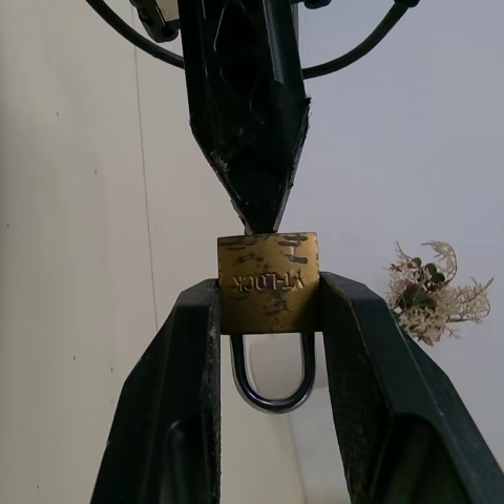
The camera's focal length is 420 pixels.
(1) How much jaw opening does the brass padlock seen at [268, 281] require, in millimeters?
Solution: 23 millimeters
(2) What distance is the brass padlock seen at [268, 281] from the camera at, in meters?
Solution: 0.099 meters
